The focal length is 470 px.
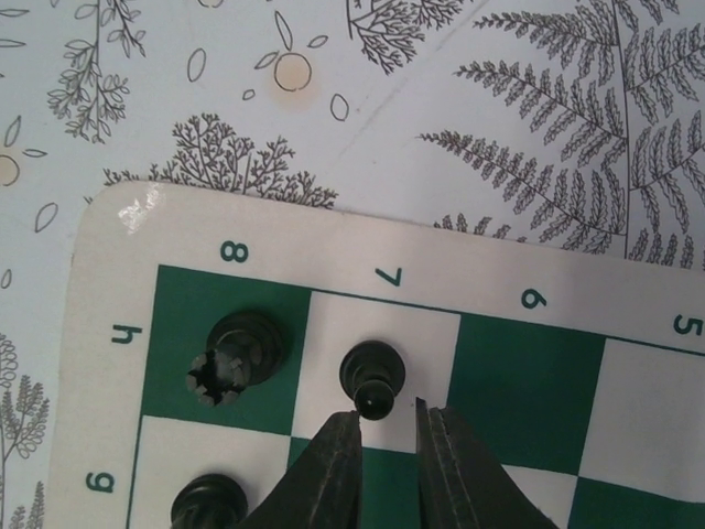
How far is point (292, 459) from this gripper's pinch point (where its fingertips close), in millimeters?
37

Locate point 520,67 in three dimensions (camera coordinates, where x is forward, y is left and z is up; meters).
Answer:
(0.113, -0.041, 0.048)

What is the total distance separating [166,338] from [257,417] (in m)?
0.029

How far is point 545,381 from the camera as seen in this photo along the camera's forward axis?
0.379 feet

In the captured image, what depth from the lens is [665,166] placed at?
0.113 metres

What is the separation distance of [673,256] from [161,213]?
0.128 meters

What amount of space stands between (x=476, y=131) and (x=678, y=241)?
0.060 meters

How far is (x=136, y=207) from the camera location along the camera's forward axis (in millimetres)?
116

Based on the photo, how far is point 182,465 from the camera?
4.72 inches

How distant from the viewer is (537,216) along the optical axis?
11.5 centimetres

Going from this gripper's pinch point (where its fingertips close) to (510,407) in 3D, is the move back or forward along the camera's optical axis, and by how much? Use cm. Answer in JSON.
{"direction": "forward", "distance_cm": 2.2}

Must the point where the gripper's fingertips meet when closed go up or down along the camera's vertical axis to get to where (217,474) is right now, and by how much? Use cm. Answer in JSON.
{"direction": "down", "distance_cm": 1.7}

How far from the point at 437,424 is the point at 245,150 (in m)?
0.077

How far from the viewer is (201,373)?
0.304 feet

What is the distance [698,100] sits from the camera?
11.2 cm

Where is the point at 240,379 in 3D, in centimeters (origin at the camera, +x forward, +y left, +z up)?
(9.2, 2.1, -2.2)

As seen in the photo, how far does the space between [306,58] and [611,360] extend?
0.106m

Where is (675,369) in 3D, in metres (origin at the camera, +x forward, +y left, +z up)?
(0.112, -0.081, -0.026)

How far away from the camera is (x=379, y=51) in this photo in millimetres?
114

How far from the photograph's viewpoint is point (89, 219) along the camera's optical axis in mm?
117

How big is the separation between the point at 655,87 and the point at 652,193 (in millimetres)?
26

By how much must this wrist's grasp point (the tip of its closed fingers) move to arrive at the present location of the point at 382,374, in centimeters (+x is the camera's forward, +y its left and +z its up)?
(1.3, 0.3, 1.0)
